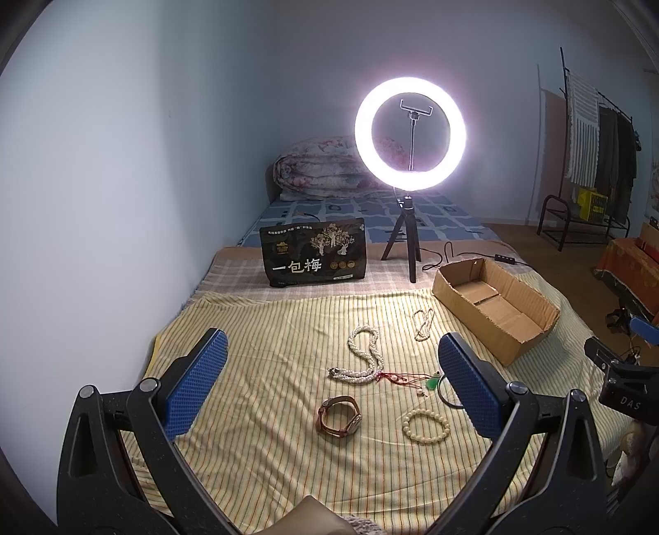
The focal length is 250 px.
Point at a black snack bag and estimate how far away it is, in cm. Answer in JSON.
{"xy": [315, 254], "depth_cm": 57.7}
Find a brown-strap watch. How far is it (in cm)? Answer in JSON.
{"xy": [338, 418], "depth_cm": 30.0}
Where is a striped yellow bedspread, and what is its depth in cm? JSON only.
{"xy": [267, 329], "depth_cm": 45.5}
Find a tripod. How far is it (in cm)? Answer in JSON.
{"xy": [410, 232], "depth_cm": 59.0}
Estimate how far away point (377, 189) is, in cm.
131.3
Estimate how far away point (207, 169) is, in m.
0.645
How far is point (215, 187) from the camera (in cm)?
69.8
